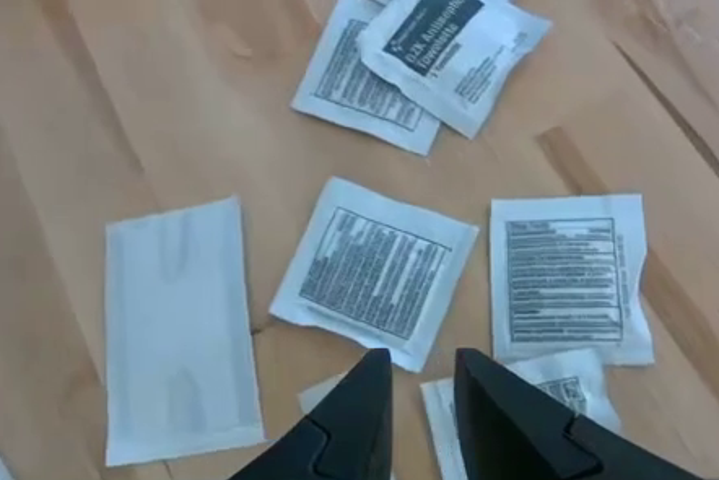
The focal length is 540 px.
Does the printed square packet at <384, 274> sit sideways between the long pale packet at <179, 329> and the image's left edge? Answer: no
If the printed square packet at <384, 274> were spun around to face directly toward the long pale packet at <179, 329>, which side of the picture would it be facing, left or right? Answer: left
